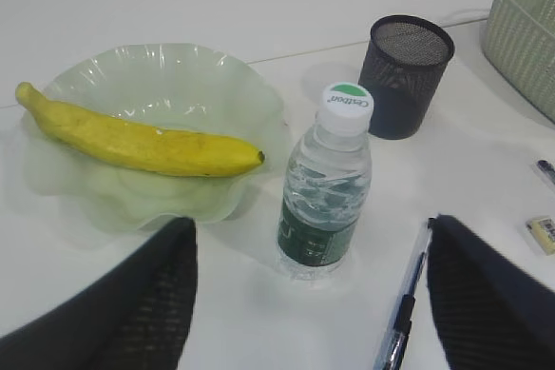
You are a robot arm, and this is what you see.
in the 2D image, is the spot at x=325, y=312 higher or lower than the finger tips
The spot at x=325, y=312 is lower in the 2D image.

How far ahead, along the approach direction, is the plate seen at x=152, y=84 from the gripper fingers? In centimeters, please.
35.5 centimeters or so.

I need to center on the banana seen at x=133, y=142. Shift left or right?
Should be left.

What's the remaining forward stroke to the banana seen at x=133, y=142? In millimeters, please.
273 millimeters from the fingertips.

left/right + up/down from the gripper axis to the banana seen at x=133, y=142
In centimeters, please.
Go 15.3 centimeters to the left and 8.6 centimeters down.

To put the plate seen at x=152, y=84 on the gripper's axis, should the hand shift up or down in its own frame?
In the gripper's frame, the vertical direction toward the plate seen at x=152, y=84 is down.

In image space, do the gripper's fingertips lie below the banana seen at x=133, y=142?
Yes.

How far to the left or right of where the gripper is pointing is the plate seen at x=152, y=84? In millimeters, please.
158 millimeters to the left.

